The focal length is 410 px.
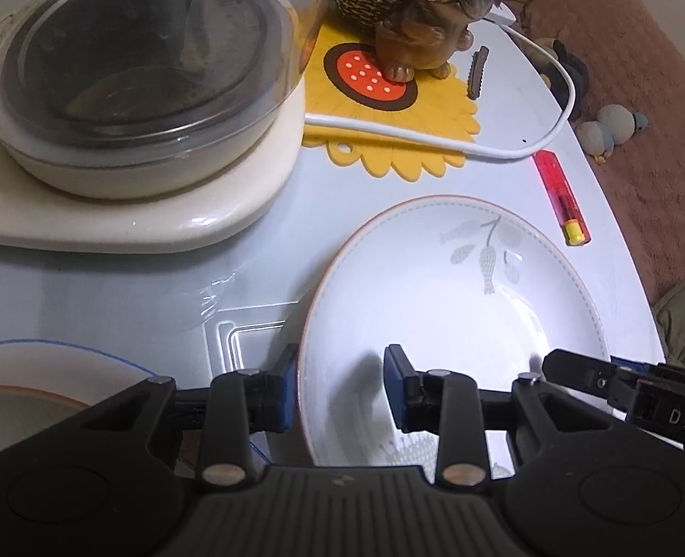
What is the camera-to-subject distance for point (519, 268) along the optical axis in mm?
220

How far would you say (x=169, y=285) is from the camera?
6.79 inches

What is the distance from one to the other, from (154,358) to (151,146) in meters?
0.088

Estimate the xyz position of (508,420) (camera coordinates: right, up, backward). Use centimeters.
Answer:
(4.4, -3.8, -9.7)

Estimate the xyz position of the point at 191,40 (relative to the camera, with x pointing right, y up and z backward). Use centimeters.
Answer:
(-4.3, 6.6, -9.5)

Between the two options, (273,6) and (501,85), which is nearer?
(273,6)

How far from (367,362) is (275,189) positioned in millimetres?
84

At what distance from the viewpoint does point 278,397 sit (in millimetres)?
112

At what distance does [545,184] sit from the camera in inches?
11.41

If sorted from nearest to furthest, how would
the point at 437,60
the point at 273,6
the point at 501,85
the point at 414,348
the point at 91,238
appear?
the point at 273,6, the point at 91,238, the point at 414,348, the point at 437,60, the point at 501,85

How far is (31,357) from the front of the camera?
0.111 meters

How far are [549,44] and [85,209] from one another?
1.387 metres

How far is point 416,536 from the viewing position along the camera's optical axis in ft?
0.159

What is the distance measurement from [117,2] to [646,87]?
1491mm

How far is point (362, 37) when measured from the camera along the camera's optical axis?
0.905 feet

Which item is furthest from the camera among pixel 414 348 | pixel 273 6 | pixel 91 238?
pixel 414 348

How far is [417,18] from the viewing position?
0.743 feet

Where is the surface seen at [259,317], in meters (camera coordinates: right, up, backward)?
(-0.037, -0.018, -0.182)

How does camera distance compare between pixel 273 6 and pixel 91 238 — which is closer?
pixel 273 6

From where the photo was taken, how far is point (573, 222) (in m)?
0.273

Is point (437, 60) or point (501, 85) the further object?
point (501, 85)

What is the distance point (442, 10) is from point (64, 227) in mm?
243

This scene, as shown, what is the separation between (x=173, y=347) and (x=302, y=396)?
0.213 feet
